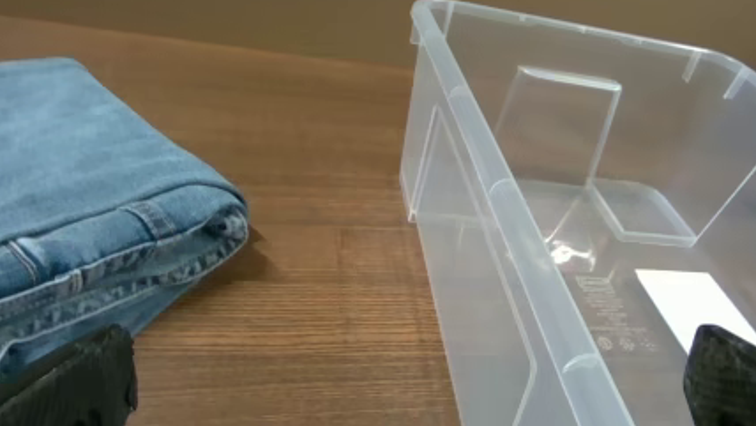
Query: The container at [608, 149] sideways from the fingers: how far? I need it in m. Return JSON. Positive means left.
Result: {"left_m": -0.166}
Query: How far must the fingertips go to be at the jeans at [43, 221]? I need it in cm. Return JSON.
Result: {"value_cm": 24.3}
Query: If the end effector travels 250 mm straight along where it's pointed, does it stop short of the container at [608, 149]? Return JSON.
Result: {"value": true}
